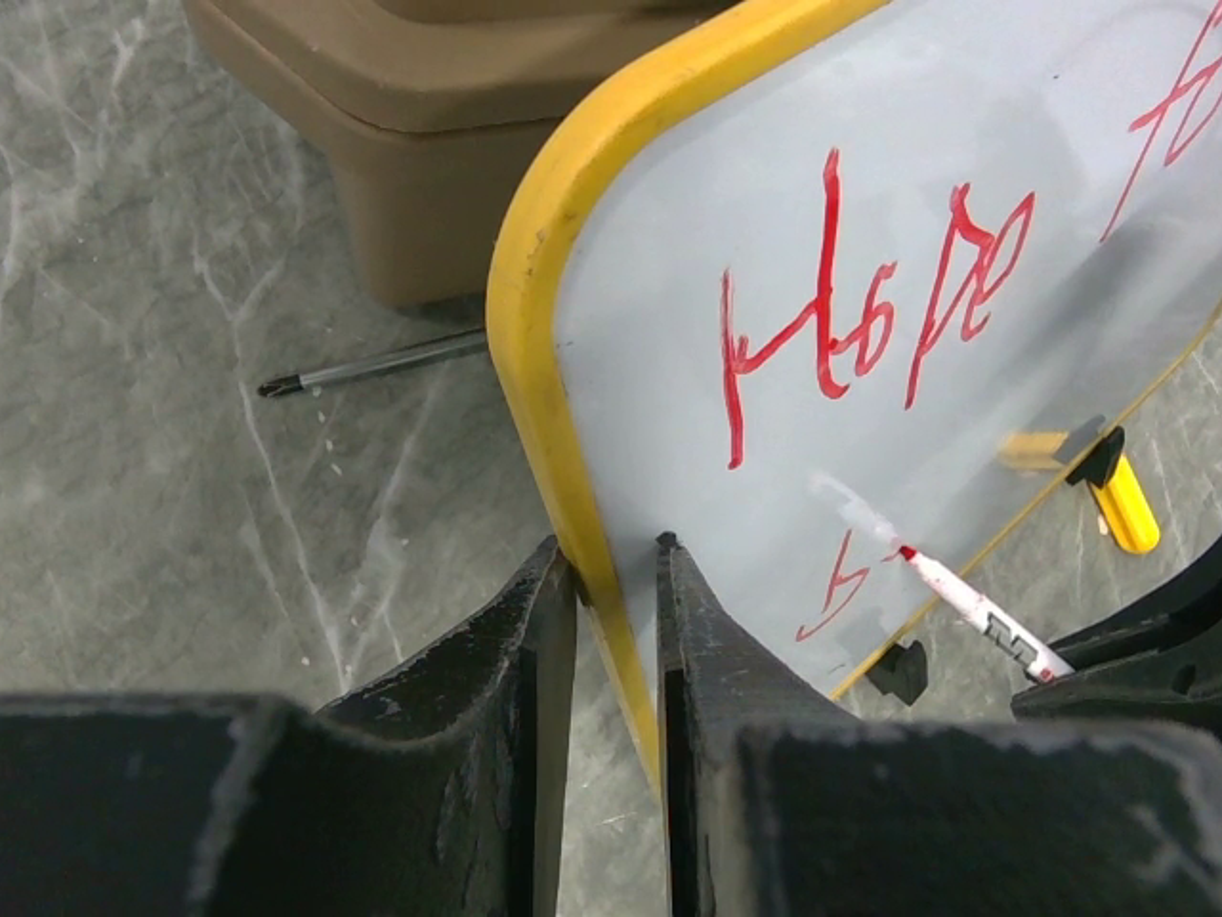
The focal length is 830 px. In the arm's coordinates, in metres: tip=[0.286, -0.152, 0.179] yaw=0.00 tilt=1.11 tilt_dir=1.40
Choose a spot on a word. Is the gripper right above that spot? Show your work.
Word: pixel (867, 335)
Where the gripper would land: (620, 560)
Offset right in the image ≈ 0.037 m
Offset up in the image ≈ 0.039 m
Image right, in the arm's axes = (cos(yaw), sin(yaw)) = (cos(0.00), sin(0.00)) = (1.000, 0.000)
Image up, in the arm's axes = (-sin(yaw), cos(yaw)) = (0.000, 1.000)
Move = offset right * image right + offset up * image up = 0.037 * (1.000, 0.000) + 0.039 * (0.000, 1.000) = (0.037, 0.039) m
Goal = tip + move = (0.286, -0.152) + (0.037, 0.039) = (0.323, -0.113) m
Distance to move = sqrt(0.037^2 + 0.039^2) = 0.054 m
Lined up (within 0.02 m)? 0.054 >= 0.02, so no
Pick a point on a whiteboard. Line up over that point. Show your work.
Whiteboard: pixel (974, 199)
Where the gripper would land: (620, 560)
Offset right in the image ≈ 0.052 m
Offset up in the image ≈ 0.062 m
Image right, in the arm's axes = (cos(yaw), sin(yaw)) = (cos(0.00), sin(0.00)) = (1.000, 0.000)
Image up, in the arm's axes = (-sin(yaw), cos(yaw)) = (0.000, 1.000)
Move = offset right * image right + offset up * image up = 0.052 * (1.000, 0.000) + 0.062 * (0.000, 1.000) = (0.052, 0.062) m
Goal = tip + move = (0.286, -0.152) + (0.052, 0.062) = (0.338, -0.090) m
Distance to move = sqrt(0.052^2 + 0.062^2) = 0.081 m
Lined up already (within 0.02 m)? 0.081 >= 0.02, so no
